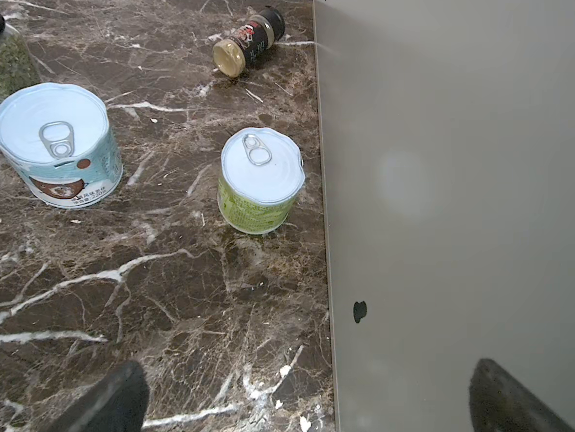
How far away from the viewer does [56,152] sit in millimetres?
249

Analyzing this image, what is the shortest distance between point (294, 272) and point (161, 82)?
250mm

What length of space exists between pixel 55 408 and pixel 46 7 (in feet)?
1.282

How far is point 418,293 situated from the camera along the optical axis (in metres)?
0.182

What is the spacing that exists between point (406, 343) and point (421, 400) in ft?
0.088

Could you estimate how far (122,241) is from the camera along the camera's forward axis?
0.294 metres

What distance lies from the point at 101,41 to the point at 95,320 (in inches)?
11.46

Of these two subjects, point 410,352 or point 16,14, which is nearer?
point 410,352

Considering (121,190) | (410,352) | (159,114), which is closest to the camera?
(410,352)

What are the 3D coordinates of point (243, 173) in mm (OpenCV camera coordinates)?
(-37, -34, 279)

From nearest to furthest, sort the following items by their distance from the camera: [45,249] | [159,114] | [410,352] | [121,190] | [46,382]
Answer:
[410,352] < [46,382] < [45,249] < [121,190] < [159,114]

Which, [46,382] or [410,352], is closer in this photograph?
[410,352]

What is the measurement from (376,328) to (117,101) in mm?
328

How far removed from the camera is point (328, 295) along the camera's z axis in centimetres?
31.6

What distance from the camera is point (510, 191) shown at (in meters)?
0.126

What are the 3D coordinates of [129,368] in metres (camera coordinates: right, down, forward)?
(-0.043, 0.039, 0.095)

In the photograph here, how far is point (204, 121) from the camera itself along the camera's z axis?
0.366 meters

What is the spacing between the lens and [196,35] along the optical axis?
0.416 m

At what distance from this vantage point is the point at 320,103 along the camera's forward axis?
40.6cm

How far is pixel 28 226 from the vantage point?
28.2cm

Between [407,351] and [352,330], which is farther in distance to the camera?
[352,330]

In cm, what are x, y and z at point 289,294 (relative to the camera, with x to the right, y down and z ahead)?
(0.3, 6.7, 30.9)

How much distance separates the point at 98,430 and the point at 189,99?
0.345 m
